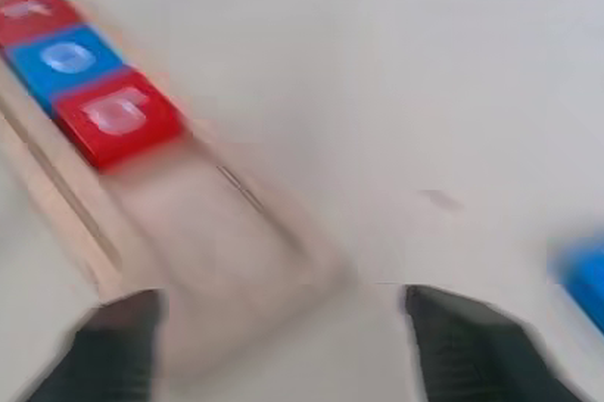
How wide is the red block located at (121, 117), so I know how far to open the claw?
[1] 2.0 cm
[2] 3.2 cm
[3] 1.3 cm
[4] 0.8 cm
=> [2] 3.2 cm
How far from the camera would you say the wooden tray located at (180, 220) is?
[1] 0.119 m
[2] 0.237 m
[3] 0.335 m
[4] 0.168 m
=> [4] 0.168 m
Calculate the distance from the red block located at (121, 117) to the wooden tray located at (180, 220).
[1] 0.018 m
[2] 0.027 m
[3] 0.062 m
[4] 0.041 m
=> [4] 0.041 m
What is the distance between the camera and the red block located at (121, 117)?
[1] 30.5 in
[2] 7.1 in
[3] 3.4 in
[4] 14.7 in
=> [2] 7.1 in
